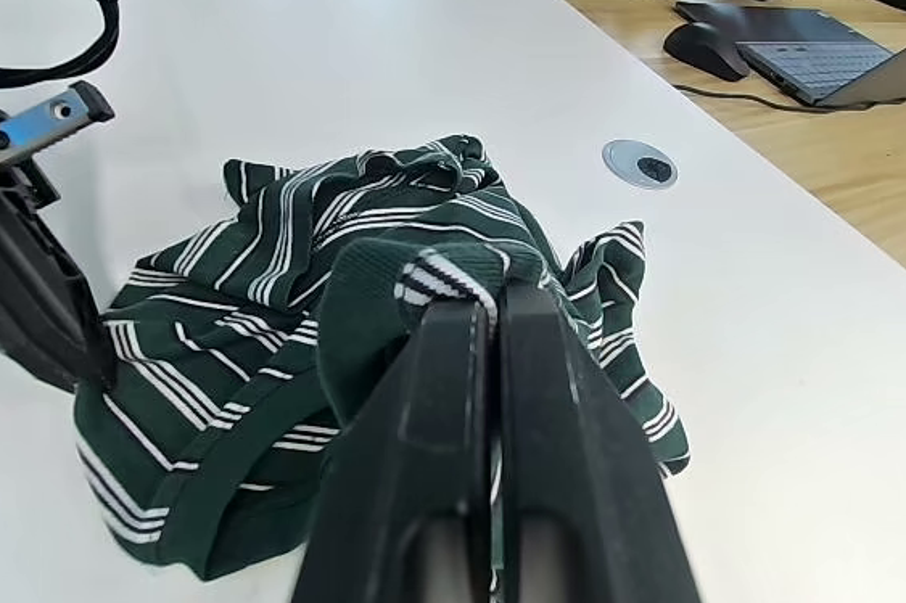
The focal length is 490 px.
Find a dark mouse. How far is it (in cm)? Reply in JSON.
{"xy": [697, 44], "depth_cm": 56.9}
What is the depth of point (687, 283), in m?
0.308
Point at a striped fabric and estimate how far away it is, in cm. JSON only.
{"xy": [258, 332], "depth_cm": 20.8}
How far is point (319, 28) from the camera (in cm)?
42.8
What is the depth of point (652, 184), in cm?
37.4
